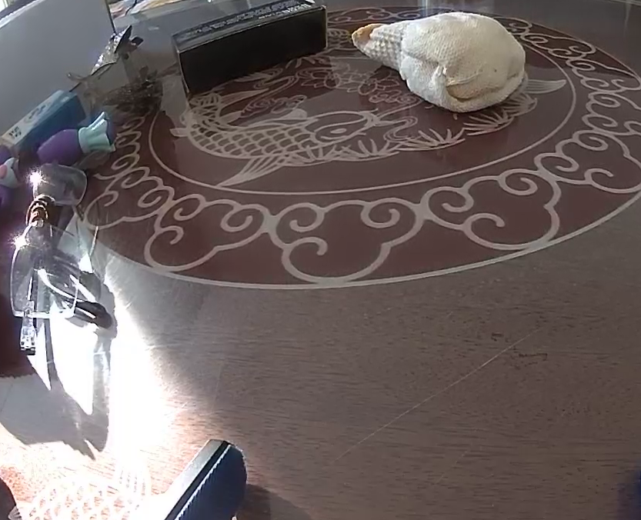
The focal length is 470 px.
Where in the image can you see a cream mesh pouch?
(464, 63)

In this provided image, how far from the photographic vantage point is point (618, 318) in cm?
12.4

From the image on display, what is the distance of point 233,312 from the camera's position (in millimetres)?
157

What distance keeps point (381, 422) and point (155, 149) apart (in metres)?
0.206

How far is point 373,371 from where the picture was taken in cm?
13.0

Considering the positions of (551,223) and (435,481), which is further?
(551,223)

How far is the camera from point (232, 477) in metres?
0.105

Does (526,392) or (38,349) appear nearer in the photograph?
(526,392)

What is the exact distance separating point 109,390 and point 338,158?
13.4 cm

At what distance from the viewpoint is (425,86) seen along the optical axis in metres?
0.219

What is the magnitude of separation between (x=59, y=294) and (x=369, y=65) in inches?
8.66

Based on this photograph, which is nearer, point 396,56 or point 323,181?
point 323,181

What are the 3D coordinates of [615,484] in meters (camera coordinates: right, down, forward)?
(0.070, 0.056, 0.090)

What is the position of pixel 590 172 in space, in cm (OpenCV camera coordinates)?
(11.2, -4.0, 17.6)

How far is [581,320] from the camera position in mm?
127

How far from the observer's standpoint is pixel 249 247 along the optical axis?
178 mm

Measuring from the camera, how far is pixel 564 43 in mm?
286

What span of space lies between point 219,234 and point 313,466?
104 mm
